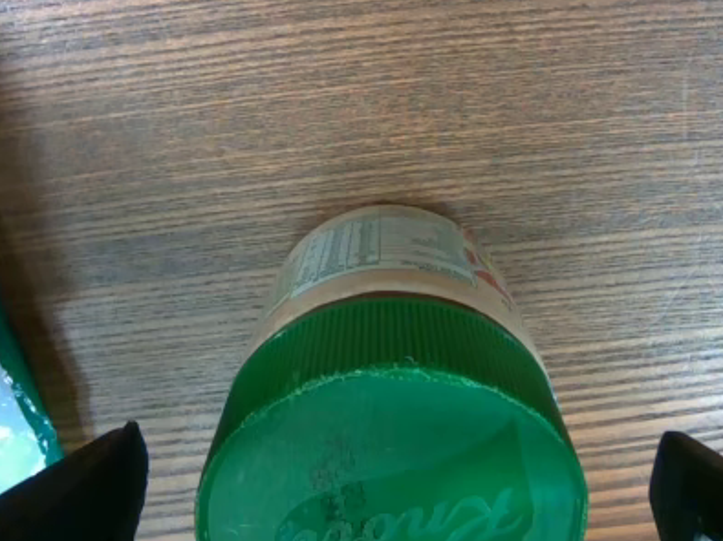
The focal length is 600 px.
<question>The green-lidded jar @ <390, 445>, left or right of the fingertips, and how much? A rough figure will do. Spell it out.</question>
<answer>one millimetre left</answer>
